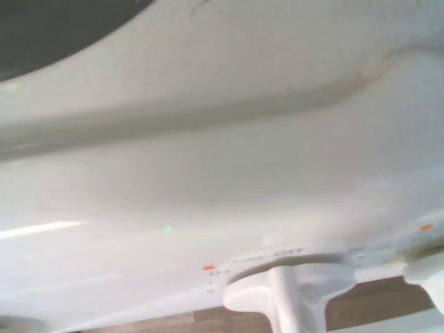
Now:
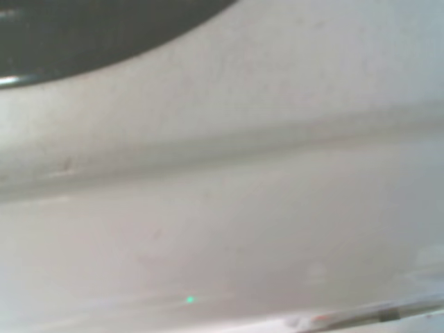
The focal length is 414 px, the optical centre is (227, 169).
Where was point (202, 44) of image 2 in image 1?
[100, 54]
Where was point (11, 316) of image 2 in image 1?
out of view
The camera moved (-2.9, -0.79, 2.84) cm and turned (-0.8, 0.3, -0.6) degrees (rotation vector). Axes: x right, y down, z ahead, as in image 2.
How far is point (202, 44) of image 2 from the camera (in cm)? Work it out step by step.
Same point in image 1: (100, 54)
Lens distortion: small
Corrected for the turn = (100, 54) rotated by (0.8, -0.3, 0.6) degrees = (98, 46)
Disparity in x = 98 − 202 = -104 px
Pixels from centre = 98 − 227 = -129 px
Depth = (focal length × move right − pixels from centre × move ahead) / disparity = (414 × (-2.9) − (-129) × 2.84) / (-104) = (-1200.6 − (-366.36)) / (-104) = -834.24 / (-104) = 8.0 cm
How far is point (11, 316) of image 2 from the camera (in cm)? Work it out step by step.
Same point in image 1: out of view, so can't triangulate
Estimated depth ≈ 7.6 cm
